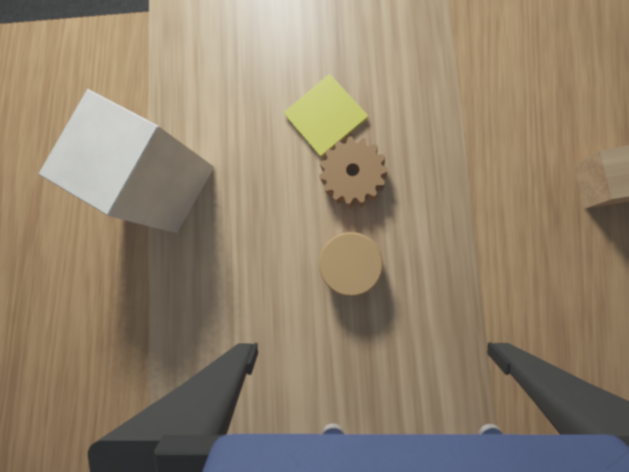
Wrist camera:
Compare the box at column 126, row 165 with the gear at column 349, row 162: which one is closer to the camera?
The box.
For this image, determine the depth of the cylinder at column 351, row 264.
0.261 m.
I'd like the distance from the camera to the tile at column 325, row 115.
0.295 m.
Give me the range from the camera to point column 451, row 49.
0.292 m.
Let me know the depth of point column 126, row 260.
0.313 m.
Please verify whether the lens is less than 0.1 m from point column 380, row 331. Answer yes or no.
No.
i need the depth for point column 20, row 97
0.349 m.
